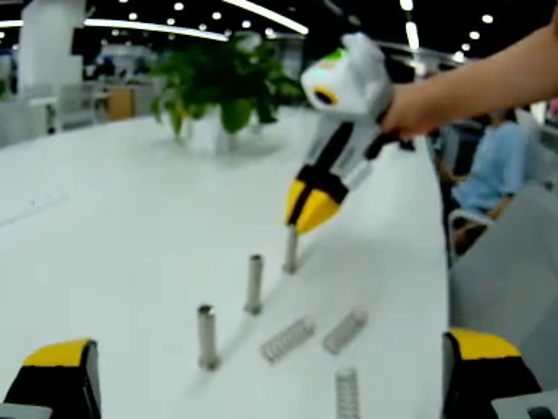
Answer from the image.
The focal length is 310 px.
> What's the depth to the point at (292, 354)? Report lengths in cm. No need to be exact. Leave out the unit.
23
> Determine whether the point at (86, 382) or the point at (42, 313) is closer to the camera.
point at (86, 382)
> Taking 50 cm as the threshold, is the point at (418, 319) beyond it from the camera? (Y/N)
N
